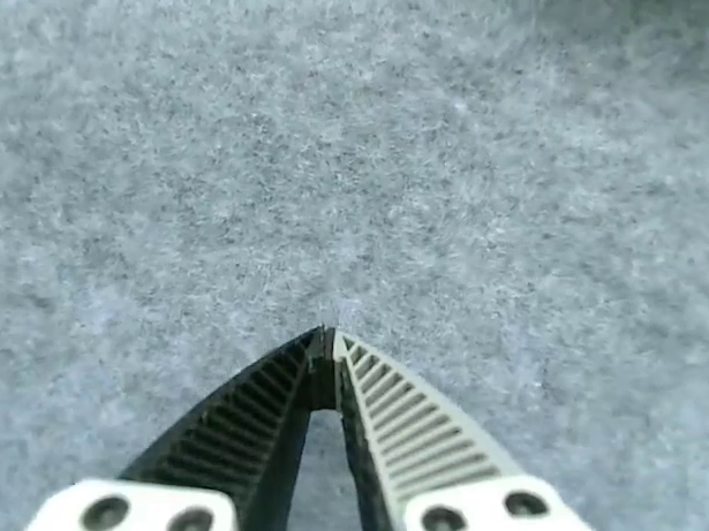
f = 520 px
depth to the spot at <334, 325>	125 mm
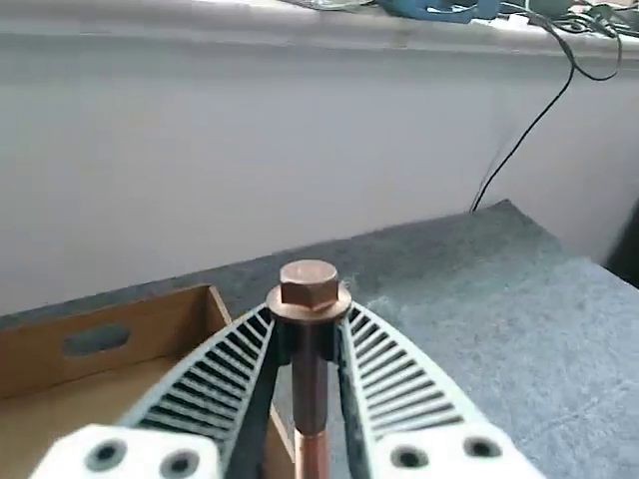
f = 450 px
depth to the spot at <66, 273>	401 mm
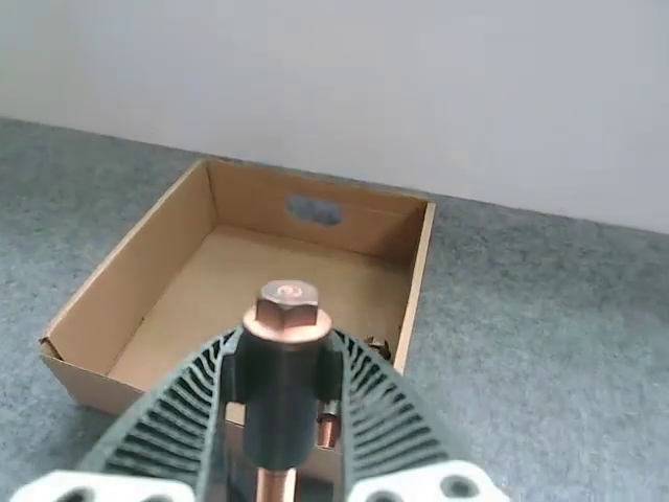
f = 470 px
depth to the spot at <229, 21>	392 mm
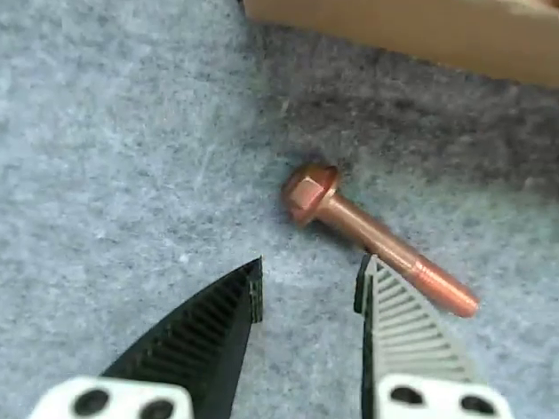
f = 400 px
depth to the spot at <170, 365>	84 mm
